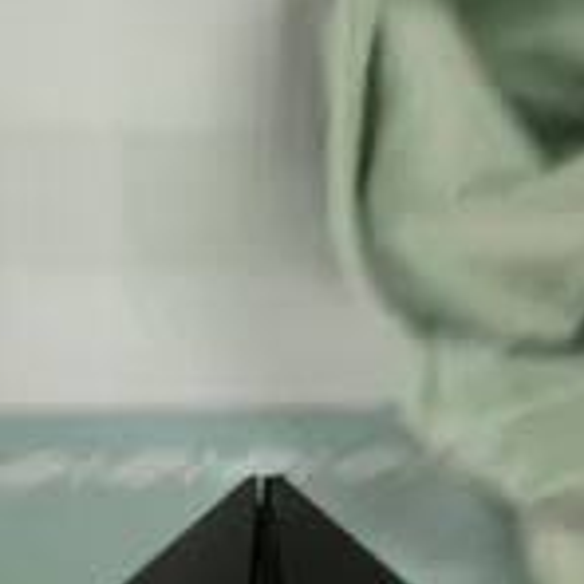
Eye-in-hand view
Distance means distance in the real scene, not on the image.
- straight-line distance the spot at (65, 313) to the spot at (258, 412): 7.0 cm
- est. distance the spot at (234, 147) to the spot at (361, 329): 7.1 cm
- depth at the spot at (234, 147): 27.8 cm
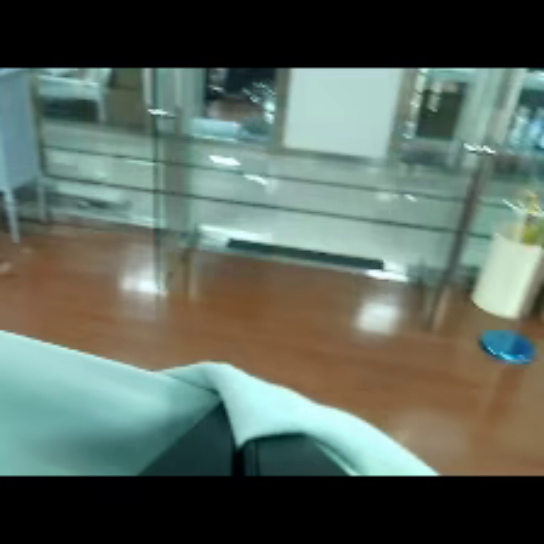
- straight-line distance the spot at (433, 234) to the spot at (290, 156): 36.6 cm
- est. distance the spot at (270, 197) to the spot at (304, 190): 8.2 cm
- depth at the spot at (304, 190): 128.1 cm
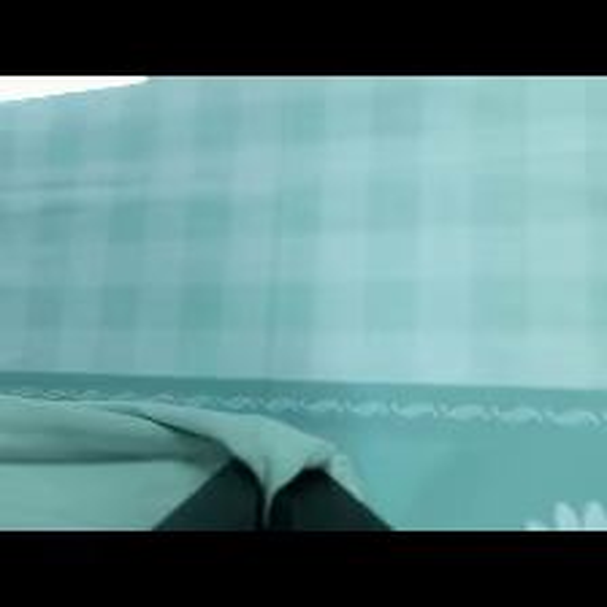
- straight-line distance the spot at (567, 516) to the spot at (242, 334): 27.2 cm
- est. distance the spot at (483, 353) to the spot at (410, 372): 5.5 cm
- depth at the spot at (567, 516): 42.3 cm
